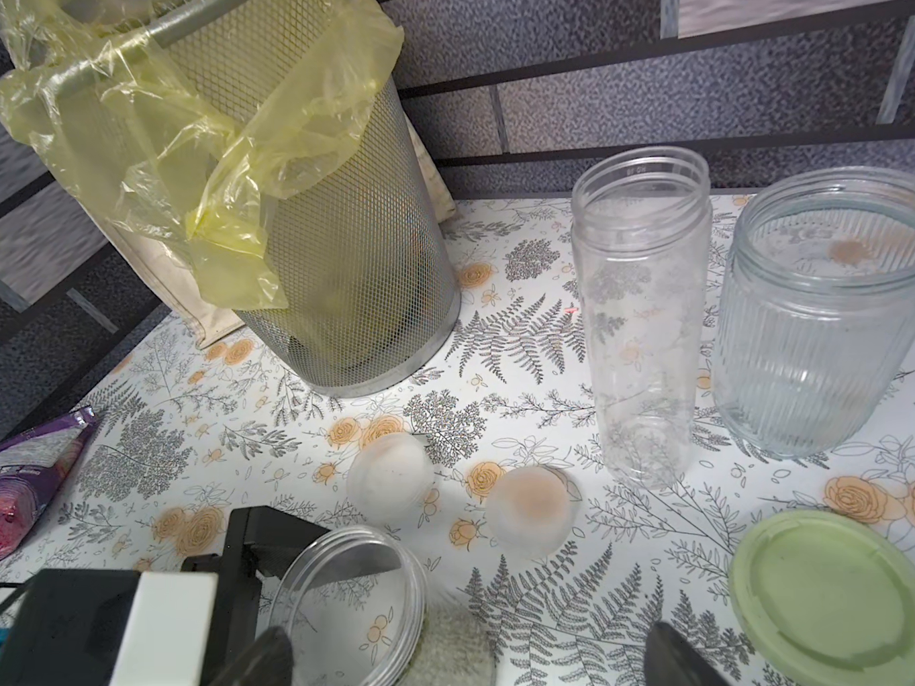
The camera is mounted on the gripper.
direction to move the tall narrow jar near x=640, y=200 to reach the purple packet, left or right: left
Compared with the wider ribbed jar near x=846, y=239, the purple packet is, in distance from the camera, farther.
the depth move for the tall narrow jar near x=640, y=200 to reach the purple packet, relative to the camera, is farther
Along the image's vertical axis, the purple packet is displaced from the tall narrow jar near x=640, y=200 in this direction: down.
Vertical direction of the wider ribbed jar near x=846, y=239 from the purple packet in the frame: up
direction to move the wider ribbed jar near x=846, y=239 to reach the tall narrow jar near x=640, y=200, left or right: left
